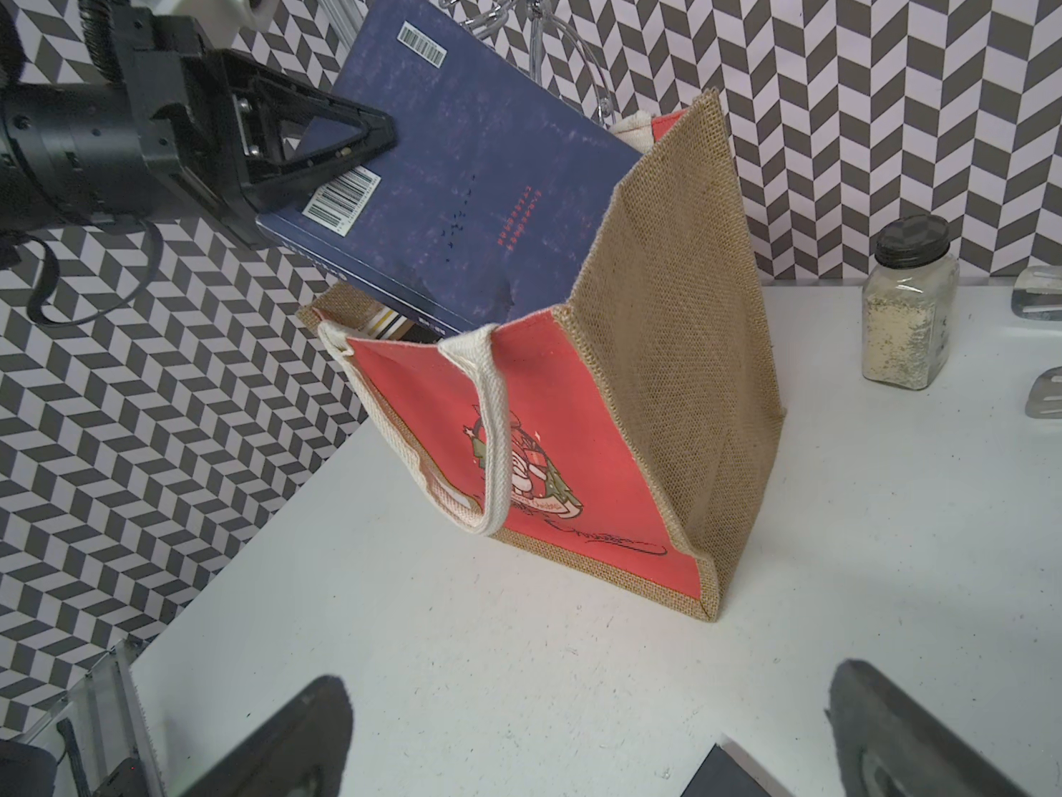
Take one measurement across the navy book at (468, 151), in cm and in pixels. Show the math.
Physical span ≈ 15.9 cm
Endpoints: (387, 306), (513, 67)
Apparent span = √((513 - 387)² + (306 - 67)²) = 270 px
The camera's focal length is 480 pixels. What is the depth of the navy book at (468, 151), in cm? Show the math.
Distance = focal length × physical span / apparent span = 480 × 15.9 / 270 = 28.3 cm
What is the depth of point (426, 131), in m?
0.279
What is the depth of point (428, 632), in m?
0.404
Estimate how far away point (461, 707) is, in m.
0.350
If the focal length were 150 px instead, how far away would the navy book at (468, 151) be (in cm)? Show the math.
Distance = focal length × physical span / apparent span = 150 × 15.9 / 270 = 8.8 cm
